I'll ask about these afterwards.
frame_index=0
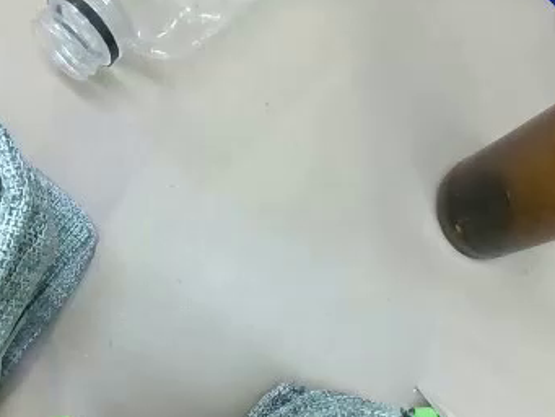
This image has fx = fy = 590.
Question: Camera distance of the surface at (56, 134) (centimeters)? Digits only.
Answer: 27

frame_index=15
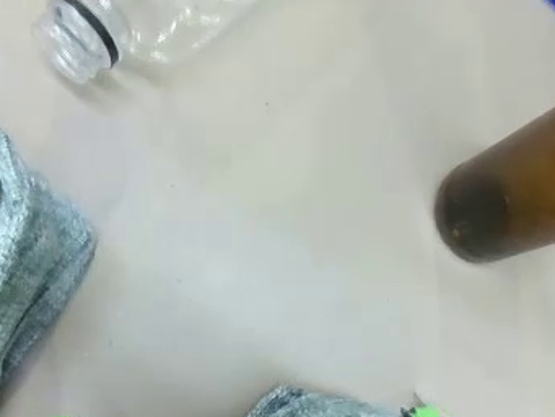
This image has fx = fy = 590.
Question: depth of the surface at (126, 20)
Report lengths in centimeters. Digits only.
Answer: 29

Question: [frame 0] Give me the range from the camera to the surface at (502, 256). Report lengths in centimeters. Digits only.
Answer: 31

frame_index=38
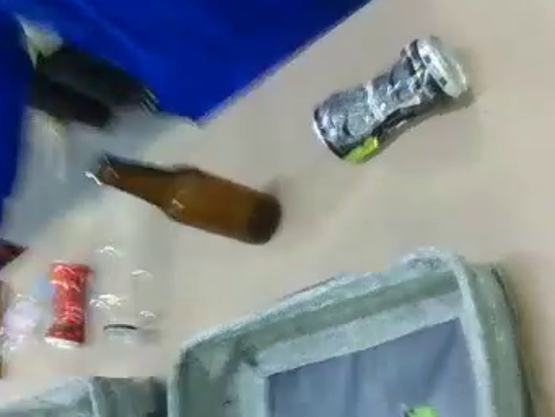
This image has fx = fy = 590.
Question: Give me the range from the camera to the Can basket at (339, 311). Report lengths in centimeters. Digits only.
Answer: 44

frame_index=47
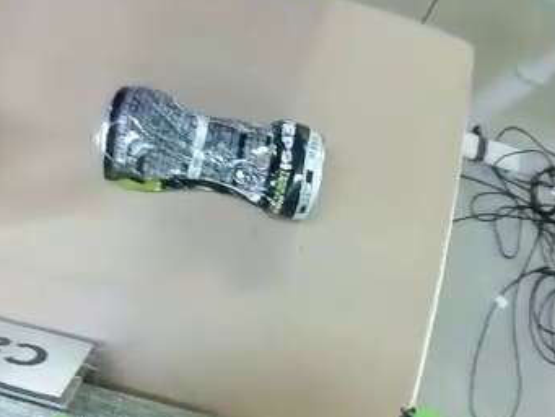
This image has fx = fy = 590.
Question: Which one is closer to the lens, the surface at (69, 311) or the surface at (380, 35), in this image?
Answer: surface at (69, 311)

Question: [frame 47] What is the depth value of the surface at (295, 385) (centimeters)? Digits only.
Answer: 36

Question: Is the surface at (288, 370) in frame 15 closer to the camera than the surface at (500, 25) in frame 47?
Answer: Yes.

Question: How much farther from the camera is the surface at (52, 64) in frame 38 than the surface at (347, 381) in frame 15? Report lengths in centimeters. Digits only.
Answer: 121

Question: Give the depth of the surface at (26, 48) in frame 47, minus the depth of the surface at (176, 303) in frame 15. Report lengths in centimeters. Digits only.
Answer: 11

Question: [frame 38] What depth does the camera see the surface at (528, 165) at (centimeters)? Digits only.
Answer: 41

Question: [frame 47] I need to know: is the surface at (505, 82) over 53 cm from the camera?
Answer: Yes.

